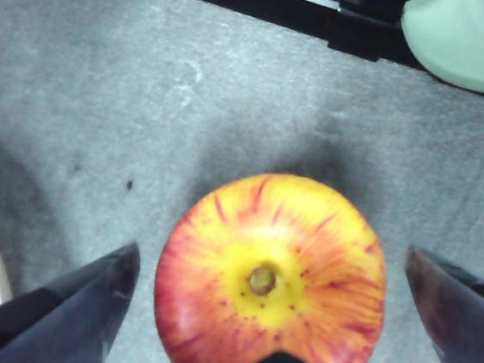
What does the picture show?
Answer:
A red and yellow apple-like object sits on a gray surface between gripper fingers, with part of a pale green item and a black object at the top edge.
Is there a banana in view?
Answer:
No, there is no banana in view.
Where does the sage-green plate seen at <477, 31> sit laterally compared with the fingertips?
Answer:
Right: 64 millimetres.
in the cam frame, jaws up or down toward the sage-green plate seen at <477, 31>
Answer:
Up.
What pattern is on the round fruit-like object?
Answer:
Red streaks over yellow
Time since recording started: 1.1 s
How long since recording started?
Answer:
It has been 1.1 s since recording started.
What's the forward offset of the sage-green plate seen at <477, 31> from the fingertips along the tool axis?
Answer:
15 millimetres.
